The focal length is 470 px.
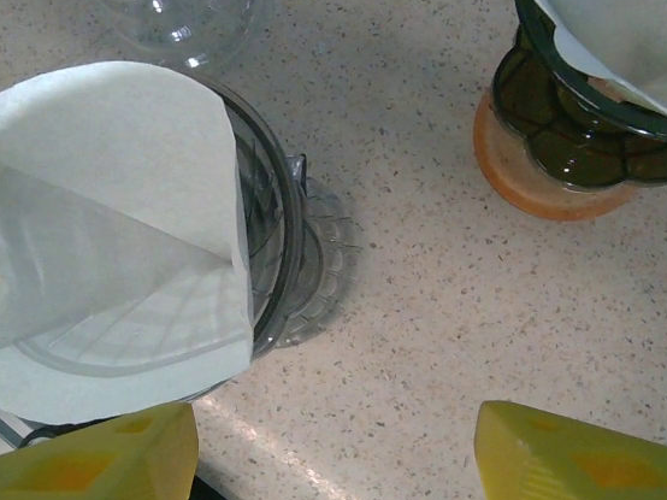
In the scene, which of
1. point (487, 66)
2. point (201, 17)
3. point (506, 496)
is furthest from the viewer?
point (201, 17)

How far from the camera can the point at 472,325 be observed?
0.288 m

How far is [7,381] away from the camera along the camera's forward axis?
12.7 centimetres

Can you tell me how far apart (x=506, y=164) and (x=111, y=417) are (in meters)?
0.251

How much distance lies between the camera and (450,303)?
11.47 inches

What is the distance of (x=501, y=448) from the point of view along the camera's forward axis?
0.080 meters

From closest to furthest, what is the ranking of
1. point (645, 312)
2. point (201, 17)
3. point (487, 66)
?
point (645, 312) → point (487, 66) → point (201, 17)

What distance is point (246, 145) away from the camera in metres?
0.142

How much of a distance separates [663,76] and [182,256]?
19.5cm

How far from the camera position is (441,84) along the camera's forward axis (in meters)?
0.304

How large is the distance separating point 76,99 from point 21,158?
2.7 cm

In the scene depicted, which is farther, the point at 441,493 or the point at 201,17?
the point at 201,17

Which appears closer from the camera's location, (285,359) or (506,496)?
(506,496)

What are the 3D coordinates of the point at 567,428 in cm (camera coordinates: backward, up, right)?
(-7.6, -2.9, 3.8)

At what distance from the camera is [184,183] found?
138 mm

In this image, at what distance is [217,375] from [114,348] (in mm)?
34

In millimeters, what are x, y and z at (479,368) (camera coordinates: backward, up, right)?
(-285, -71, 88)

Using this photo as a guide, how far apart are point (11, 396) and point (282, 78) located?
25.6 centimetres

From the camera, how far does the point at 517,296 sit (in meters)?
0.286

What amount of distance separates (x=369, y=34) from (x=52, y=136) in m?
0.237

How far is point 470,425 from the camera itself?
0.283 metres

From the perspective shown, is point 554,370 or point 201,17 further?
point 201,17

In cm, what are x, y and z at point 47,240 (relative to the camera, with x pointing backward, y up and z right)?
(-14.1, 0.3, -8.7)
